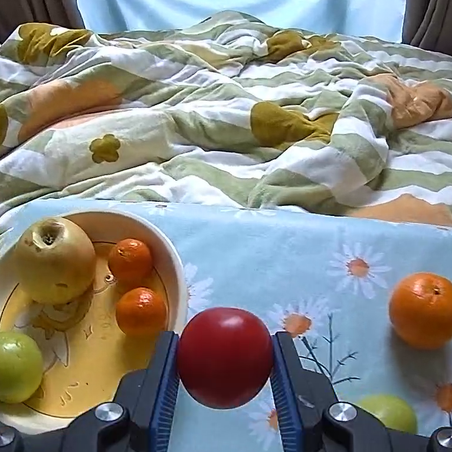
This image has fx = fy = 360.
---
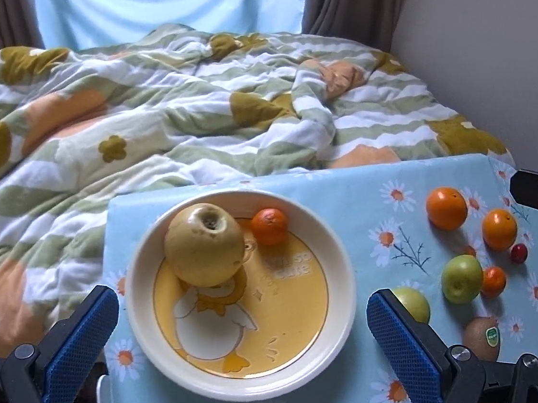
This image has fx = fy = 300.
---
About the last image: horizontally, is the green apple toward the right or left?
right
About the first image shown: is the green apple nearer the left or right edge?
left
